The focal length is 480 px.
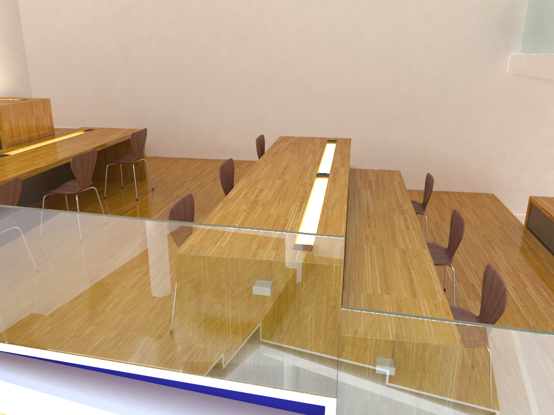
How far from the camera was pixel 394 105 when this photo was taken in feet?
20.5

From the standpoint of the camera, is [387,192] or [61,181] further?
[61,181]

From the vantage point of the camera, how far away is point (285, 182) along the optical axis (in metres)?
3.35

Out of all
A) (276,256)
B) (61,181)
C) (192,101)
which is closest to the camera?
(276,256)

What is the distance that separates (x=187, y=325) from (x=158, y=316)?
145 millimetres

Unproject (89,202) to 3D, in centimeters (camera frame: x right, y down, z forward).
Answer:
(-190, -5, 487)

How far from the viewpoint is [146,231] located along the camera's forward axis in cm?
212

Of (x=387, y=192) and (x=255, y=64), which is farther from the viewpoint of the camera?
(x=255, y=64)

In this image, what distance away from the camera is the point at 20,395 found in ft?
8.37

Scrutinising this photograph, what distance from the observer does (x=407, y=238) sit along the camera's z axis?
10.5 feet

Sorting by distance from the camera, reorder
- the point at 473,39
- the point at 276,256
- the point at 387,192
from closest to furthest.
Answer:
1. the point at 276,256
2. the point at 387,192
3. the point at 473,39

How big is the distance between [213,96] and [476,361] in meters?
5.38

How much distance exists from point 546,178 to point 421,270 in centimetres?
447

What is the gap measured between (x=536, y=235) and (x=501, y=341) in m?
3.50

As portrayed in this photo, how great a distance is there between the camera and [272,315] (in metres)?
2.10

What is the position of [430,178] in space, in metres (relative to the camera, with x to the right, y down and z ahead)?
(1.43, -0.27, 4.47)

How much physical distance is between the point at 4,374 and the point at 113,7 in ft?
17.4

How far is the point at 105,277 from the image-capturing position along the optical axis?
7.37 feet

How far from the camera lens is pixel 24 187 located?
15.3 feet

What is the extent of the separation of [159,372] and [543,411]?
5.57 ft

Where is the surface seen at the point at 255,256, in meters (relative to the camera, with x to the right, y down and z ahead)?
(-0.09, 0.21, 2.03)

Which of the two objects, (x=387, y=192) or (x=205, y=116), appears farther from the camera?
(x=205, y=116)

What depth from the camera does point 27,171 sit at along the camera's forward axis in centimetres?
361
